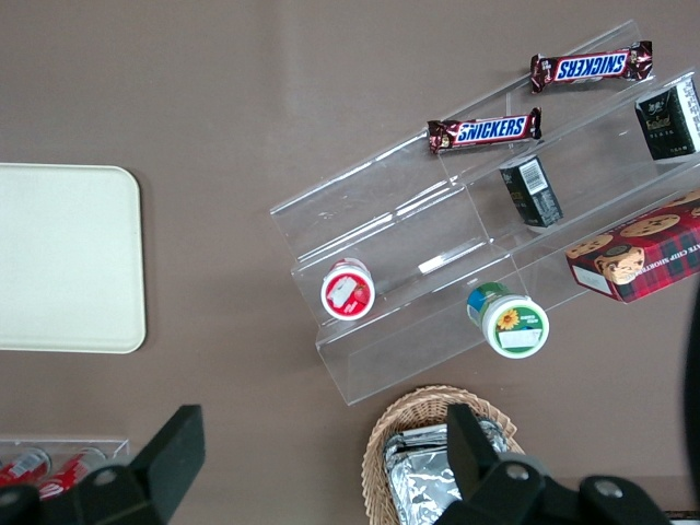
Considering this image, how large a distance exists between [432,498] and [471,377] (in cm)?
16.3

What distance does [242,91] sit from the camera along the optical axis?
0.551 metres

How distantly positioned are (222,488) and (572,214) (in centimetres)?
62.1

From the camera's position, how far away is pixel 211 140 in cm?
55.9

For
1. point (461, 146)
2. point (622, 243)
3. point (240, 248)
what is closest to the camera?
point (622, 243)

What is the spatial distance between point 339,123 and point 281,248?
0.591 ft

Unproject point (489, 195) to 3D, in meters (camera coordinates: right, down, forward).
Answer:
(0.172, -0.083, 0.564)

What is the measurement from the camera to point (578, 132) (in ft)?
1.786

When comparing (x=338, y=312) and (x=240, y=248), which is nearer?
(x=338, y=312)

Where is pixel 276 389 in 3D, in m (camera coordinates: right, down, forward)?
(-0.114, 0.186, 0.616)

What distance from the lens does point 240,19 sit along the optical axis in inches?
21.11

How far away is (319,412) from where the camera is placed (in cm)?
62.1

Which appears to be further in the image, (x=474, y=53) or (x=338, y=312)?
(x=474, y=53)

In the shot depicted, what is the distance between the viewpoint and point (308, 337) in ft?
1.981

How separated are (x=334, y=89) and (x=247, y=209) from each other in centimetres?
19.0

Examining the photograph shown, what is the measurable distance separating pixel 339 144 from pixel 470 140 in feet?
0.534

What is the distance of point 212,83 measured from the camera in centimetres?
54.9

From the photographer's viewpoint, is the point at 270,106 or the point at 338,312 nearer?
the point at 338,312

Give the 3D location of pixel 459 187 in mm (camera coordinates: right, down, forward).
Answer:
(133, -93, 560)

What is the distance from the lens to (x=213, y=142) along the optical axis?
1.837 ft

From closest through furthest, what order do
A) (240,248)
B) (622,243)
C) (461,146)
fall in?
1. (622,243)
2. (461,146)
3. (240,248)

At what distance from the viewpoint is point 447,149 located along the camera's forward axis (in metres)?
0.532

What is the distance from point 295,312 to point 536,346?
33.9cm
